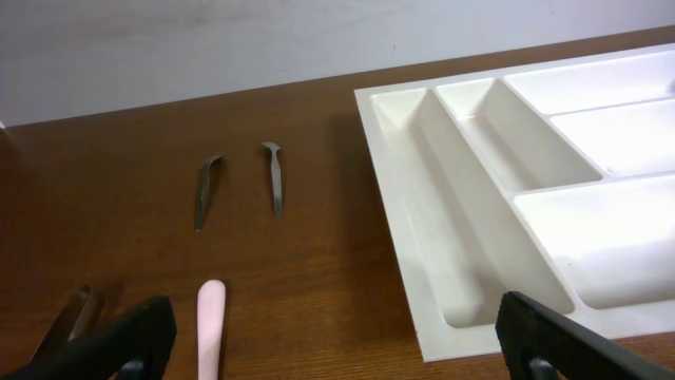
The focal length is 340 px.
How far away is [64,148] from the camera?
507mm

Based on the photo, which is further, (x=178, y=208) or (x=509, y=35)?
(x=509, y=35)

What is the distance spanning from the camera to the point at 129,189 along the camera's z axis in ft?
1.334

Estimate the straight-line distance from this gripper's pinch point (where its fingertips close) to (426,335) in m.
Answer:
0.105

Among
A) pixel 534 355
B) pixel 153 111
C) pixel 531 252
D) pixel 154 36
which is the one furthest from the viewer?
pixel 153 111

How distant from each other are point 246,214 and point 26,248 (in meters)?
0.231

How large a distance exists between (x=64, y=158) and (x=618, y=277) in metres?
0.647

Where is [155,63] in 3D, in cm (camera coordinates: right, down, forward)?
(-29.5, -20.5, 54.7)

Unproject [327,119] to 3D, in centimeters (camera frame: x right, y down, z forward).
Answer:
(-1.6, -9.9, 47.8)

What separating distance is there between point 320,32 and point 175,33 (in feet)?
0.731

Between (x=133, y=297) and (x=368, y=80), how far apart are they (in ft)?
1.457

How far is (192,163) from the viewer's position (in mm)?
433

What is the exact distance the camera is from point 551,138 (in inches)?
12.46

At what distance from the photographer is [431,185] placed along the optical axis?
0.352 meters

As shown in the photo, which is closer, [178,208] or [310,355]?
[310,355]

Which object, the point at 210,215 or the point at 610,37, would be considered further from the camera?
the point at 610,37

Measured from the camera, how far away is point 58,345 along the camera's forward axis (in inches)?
9.49

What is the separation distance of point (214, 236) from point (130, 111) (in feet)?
1.269

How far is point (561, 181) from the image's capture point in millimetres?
303

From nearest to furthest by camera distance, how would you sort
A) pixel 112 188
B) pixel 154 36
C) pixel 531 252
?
pixel 531 252 → pixel 112 188 → pixel 154 36

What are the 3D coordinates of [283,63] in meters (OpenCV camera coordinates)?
(-0.093, -0.212, 0.570)

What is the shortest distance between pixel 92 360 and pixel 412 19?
0.597m

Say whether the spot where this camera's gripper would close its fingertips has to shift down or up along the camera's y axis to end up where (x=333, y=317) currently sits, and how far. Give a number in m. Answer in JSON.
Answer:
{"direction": "down", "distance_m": 0.060}

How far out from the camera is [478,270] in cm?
27.1

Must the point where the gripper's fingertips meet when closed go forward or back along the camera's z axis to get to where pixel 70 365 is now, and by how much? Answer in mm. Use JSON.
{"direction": "back", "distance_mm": 35}

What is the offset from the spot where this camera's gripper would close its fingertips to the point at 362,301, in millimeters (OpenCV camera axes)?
(19, 51, 166)

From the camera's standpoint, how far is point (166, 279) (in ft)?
0.980
